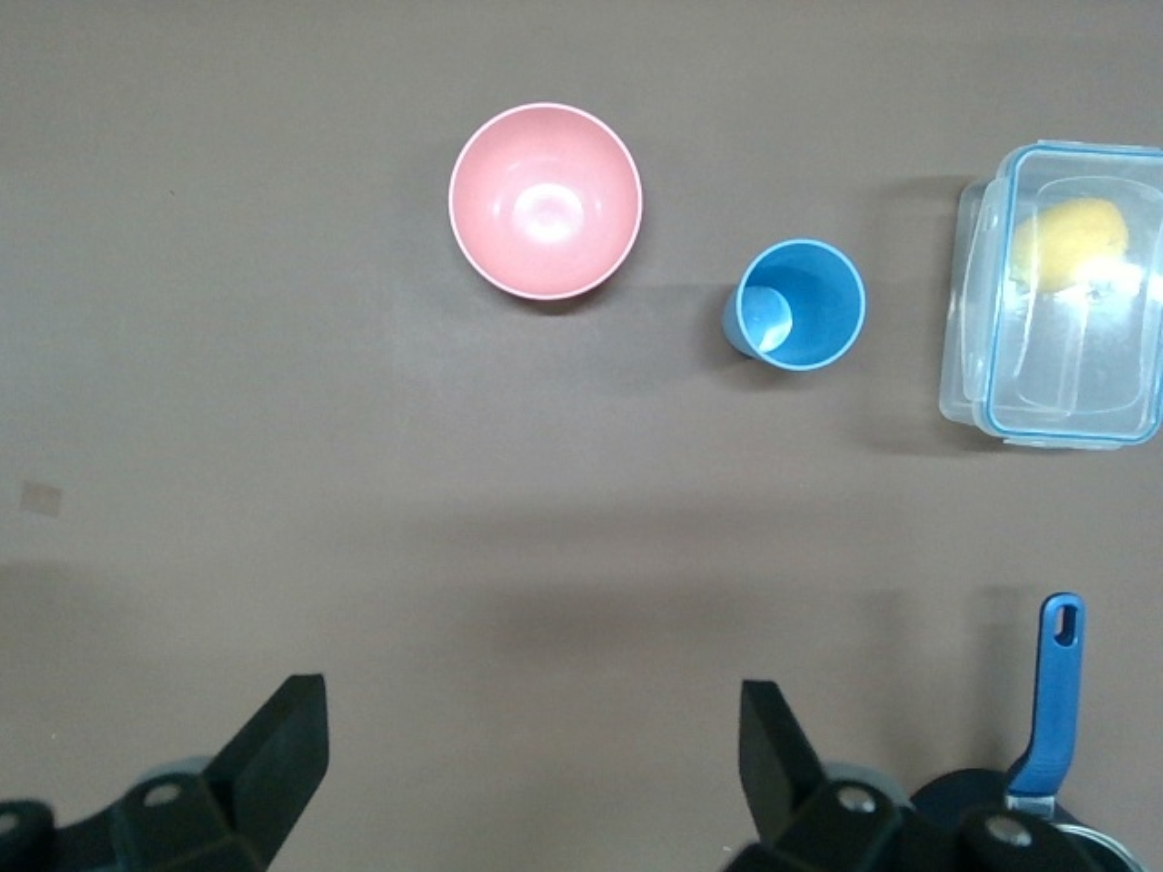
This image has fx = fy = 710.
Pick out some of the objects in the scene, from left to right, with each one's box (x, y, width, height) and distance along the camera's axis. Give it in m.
- pink bowl: [449, 104, 194, 196]; 0.530 m
- blue cup: [721, 240, 144, 131]; 0.535 m
- clear plastic container: [941, 142, 222, 307]; 0.507 m
- yellow lemon: [1010, 198, 118, 94]; 0.502 m

